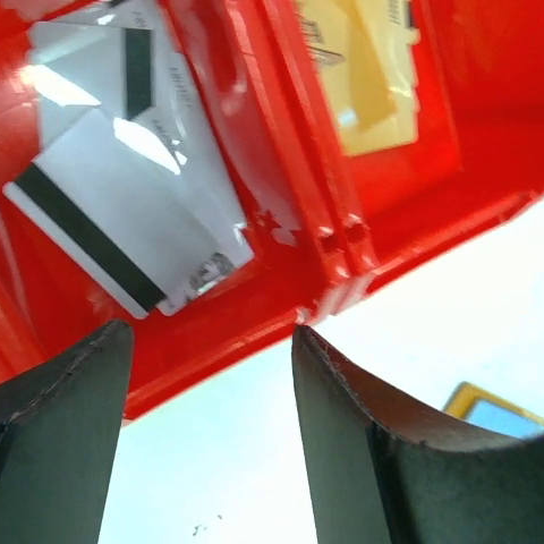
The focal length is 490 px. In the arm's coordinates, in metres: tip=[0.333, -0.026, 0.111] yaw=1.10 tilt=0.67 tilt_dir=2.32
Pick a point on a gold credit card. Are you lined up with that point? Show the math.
Gold credit card: at (360, 34)
Going straight down, the gripper lands at: (166, 263)
Error right in the picture: about 0.093 m
Error up in the picture: about 0.106 m
Picture right, in the arm's axes = (cos(yaw), sin(yaw)) = (cos(1.10), sin(1.10)) = (0.454, 0.891)
Picture up, in the arm's axes = (-sin(yaw), cos(yaw)) = (-0.891, 0.454)
Move = error right * picture right + error up * picture up = 0.093 * (0.454, 0.891) + 0.106 * (-0.891, 0.454) = (-0.052, 0.131) m
New position = tip + move = (0.333, -0.026) + (-0.052, 0.131) = (0.281, 0.105) m
Distance to move = sqrt((-0.052)^2 + 0.131^2) = 0.141 m
Lined up (within 0.02 m)? 0.141 >= 0.02, so no
